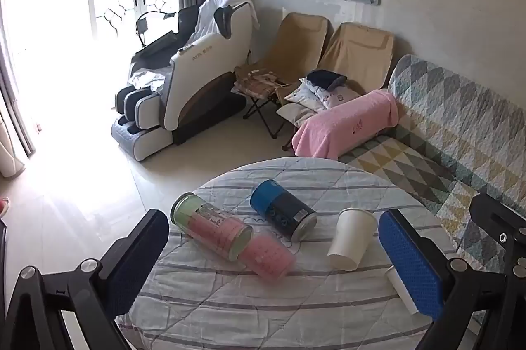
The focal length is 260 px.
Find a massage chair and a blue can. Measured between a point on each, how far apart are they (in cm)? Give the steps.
Massage chair: pixel (190, 81), depth ≈ 167.8 cm
Blue can: pixel (282, 208), depth ≈ 41.2 cm
Gap in the image plane ≈ 77.2 cm
Depth gap = 167.8 - 41.2 = 126.6 cm
Straight-line distance = √(gap in the image plane² + depth gap²) = √(77.2² + 126.6²) = 148.3 cm
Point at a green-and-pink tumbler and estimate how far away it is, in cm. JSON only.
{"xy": [211, 223], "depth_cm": 37.3}
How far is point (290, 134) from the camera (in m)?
2.037
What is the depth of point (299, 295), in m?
0.329
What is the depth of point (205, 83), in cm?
181.9
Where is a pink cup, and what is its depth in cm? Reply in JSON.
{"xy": [267, 256], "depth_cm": 33.7}
